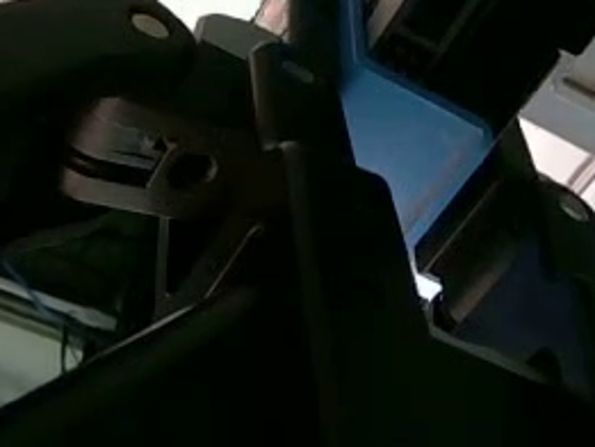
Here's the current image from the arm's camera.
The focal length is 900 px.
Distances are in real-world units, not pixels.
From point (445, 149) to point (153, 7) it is 4.3 centimeters.
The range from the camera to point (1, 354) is 135.4 centimeters.
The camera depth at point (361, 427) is 6.9 centimeters.
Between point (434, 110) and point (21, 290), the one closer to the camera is point (434, 110).
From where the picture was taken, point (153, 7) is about 10.9 centimeters away.
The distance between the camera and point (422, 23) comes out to 11.5 centimeters.
